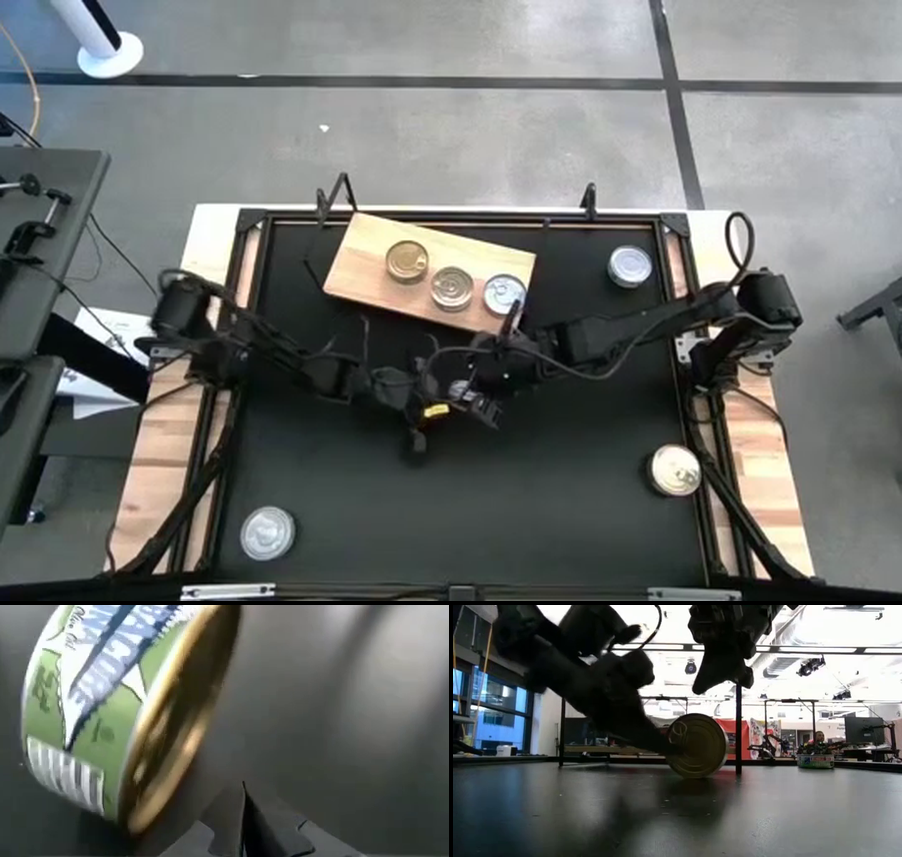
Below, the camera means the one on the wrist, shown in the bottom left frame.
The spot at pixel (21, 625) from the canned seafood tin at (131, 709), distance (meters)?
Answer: Just about 0.141 m.
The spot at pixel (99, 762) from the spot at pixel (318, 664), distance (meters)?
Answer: Just about 0.174 m.
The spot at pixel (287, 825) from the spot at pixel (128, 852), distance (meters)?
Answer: Just about 0.071 m.
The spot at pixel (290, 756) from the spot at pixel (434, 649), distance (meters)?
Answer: Just about 0.194 m.
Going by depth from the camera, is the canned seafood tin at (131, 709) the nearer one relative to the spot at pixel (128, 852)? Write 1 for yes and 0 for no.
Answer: 1
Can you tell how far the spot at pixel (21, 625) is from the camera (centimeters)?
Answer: 17.3 cm, roughly.
